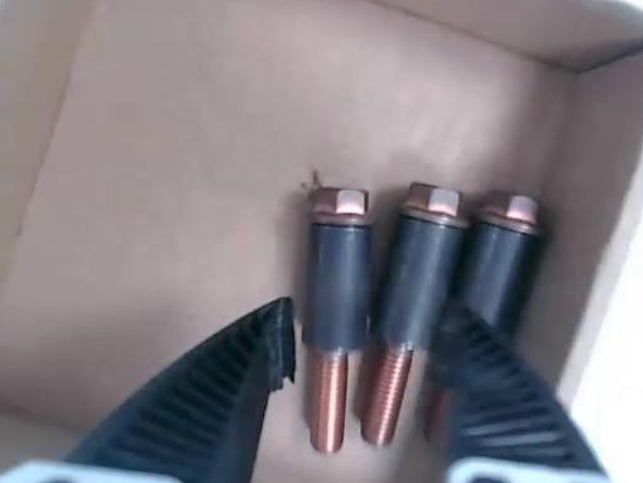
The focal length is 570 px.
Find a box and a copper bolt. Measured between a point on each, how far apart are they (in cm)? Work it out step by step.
Box: at (157, 79), depth ≈ 16.3 cm
Copper bolt: at (327, 420), depth ≈ 16.2 cm
Difference across the image ≈ 10.9 cm
Depth difference = 16.3 - 16.2 = 0.1 cm
Total distance = √(difference across the image² + depth difference²) = √(10.9² + 0.1²) = 10.9 cm
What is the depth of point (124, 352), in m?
0.167
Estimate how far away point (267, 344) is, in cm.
11.6
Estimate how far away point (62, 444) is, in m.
0.159
